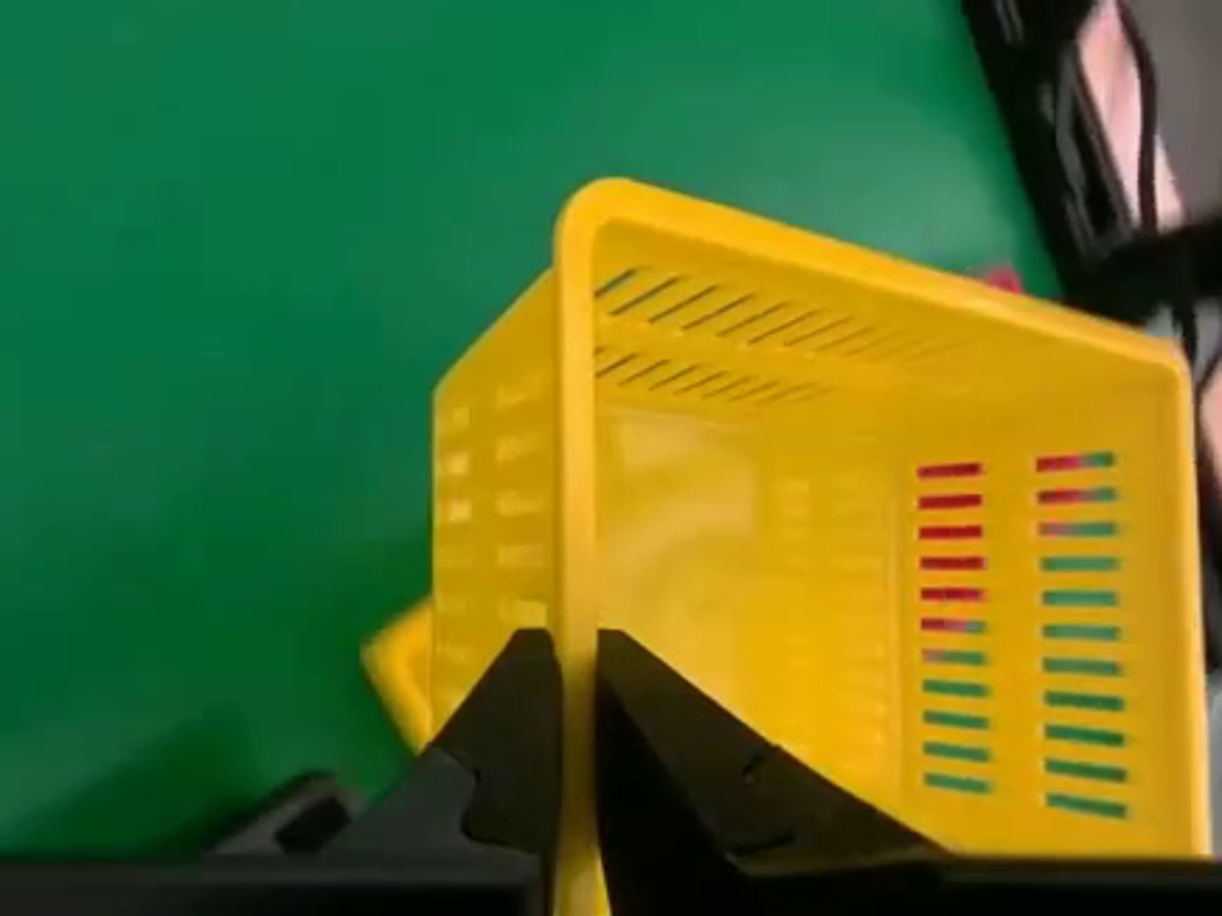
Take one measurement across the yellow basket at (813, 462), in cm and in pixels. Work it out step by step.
Actual size ≈ 13.3 cm
Opposite edges: (432, 601), (1196, 572)
Size in the image = √((1196 - 432)² + (601 - 572)²) = 765 px
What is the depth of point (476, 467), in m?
0.14
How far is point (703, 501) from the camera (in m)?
0.19
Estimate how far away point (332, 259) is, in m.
0.31
